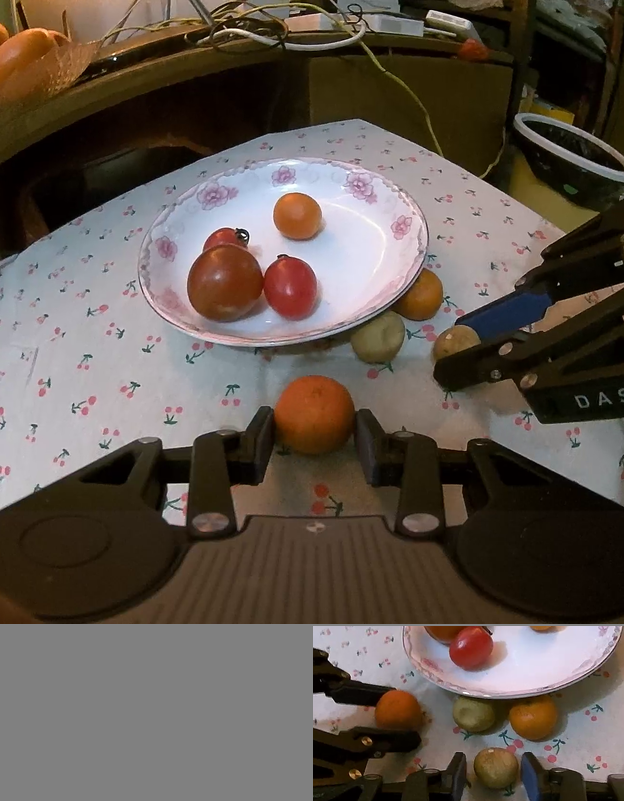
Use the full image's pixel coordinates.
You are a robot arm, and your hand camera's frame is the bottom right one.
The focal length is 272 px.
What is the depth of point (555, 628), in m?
0.227
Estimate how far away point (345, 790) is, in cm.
7.5
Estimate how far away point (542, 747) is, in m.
0.173
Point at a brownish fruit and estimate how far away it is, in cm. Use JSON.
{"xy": [495, 767], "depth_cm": 14.5}
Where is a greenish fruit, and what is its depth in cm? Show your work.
Pixel: (473, 713)
Opposite edges: (452, 712), (496, 720)
Apparent size = √((496 − 452)² + (720 − 712)²) = 45 px
Real size ≈ 3.0 cm
Distance = focal length × real size ÷ apparent size = 272 × 3.0 ÷ 45 = 18.1 cm
